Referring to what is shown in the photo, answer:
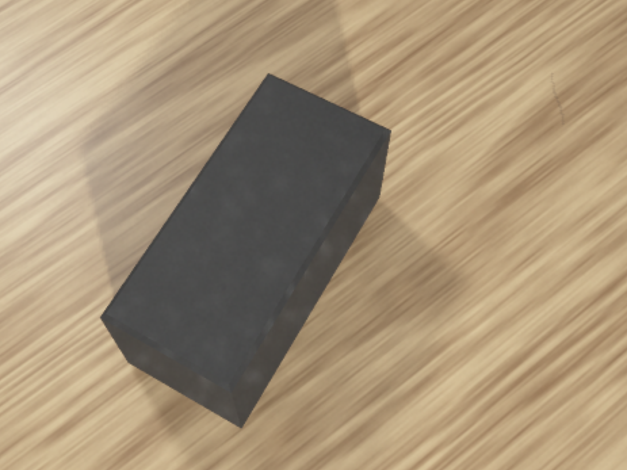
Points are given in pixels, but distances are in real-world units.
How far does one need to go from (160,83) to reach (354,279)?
84 millimetres

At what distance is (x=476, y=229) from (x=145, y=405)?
100 mm

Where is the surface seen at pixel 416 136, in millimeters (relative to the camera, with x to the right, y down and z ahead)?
(29, -28, 255)

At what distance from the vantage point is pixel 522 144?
255mm

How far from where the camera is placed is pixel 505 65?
0.872 feet

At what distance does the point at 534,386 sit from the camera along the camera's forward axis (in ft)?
0.739

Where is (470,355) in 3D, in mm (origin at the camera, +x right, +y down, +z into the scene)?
(40, 31, 228)

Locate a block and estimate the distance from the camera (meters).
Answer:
(249, 248), 0.199 meters

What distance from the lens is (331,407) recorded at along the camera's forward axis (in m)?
0.222

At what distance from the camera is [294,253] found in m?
0.199

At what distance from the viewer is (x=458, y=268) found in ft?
0.782

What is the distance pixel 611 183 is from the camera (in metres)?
0.250

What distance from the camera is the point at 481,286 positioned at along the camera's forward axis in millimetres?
236
